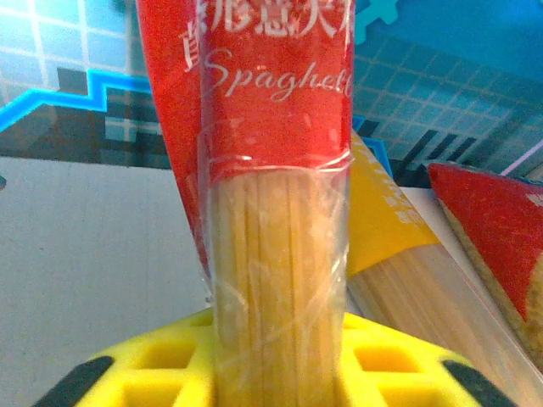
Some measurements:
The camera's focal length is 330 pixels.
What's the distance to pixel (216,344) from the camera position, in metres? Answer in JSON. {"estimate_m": 0.06}
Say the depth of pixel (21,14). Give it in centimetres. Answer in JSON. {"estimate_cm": 28}
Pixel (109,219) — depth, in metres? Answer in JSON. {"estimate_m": 0.18}
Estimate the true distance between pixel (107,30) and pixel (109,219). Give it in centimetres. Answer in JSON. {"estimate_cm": 22}
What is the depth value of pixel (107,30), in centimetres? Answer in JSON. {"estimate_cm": 30}
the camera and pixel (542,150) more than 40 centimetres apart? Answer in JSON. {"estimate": true}
